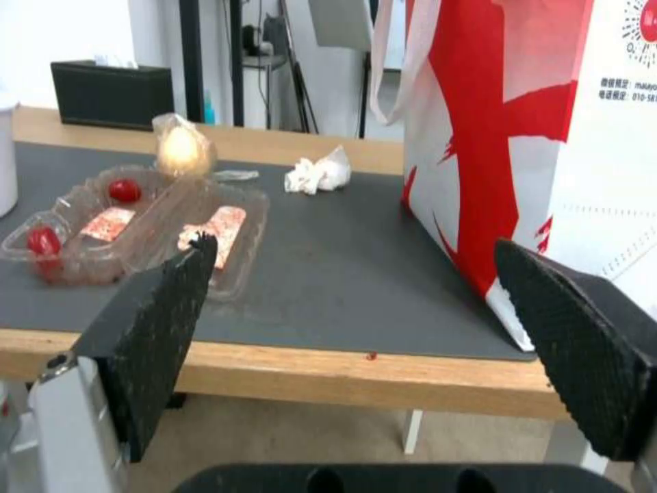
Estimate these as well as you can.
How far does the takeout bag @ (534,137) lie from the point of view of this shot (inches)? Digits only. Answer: 9.6
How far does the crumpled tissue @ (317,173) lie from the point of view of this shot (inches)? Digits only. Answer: 20.9
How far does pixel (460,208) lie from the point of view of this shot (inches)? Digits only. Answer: 12.7
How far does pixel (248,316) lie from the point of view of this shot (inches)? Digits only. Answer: 11.7
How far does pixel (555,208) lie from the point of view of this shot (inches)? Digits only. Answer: 9.7
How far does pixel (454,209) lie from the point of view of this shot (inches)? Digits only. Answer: 13.2
